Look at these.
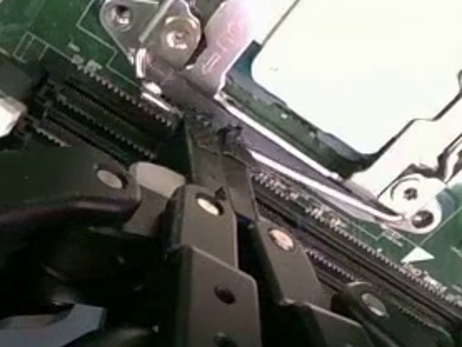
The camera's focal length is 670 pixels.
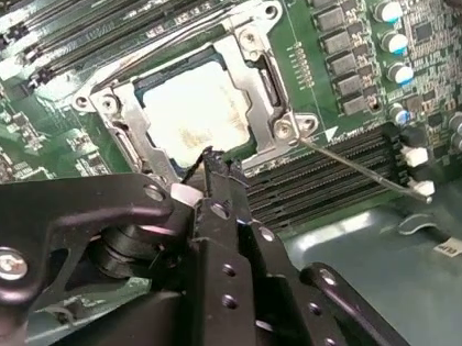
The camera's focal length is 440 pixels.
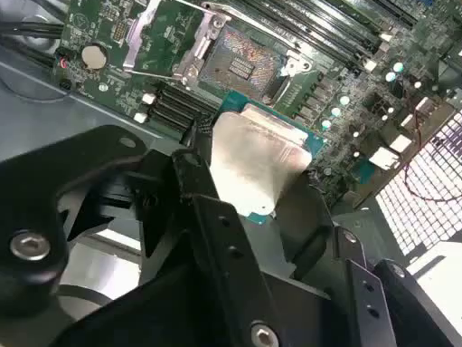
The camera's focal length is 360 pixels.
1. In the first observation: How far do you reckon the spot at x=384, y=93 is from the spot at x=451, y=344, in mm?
83
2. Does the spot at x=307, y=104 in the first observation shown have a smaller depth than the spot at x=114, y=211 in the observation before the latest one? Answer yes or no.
No.
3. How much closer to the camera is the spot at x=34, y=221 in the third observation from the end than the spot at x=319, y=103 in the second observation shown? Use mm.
123
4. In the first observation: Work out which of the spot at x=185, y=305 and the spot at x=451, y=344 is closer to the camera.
spot at x=185, y=305
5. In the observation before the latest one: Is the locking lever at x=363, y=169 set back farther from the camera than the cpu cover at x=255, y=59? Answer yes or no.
Yes.
